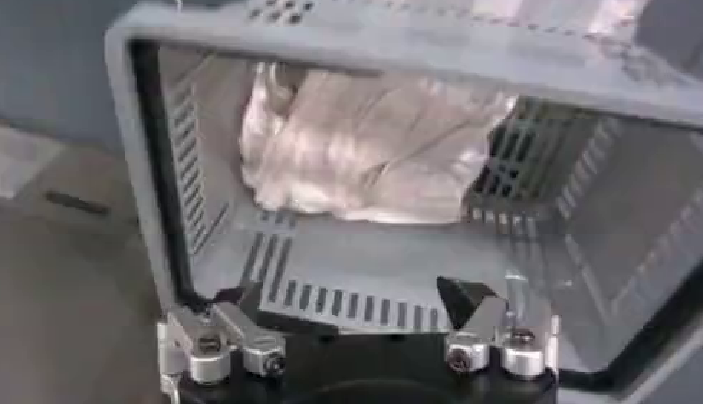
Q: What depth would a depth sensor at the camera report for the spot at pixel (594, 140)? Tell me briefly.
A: Around 54.1 centimetres.
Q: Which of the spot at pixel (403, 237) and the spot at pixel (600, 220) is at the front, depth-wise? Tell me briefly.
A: It looks like the spot at pixel (600, 220) is nearer.
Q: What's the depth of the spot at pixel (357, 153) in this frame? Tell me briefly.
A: Roughly 57.0 centimetres from the viewpoint.
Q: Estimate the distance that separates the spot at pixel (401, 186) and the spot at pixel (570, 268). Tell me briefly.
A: The distance is about 21.2 centimetres.
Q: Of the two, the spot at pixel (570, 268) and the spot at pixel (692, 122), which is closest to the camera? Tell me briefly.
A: The spot at pixel (692, 122).
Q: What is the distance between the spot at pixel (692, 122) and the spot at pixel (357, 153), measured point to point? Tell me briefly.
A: Somewhere around 35.1 centimetres.
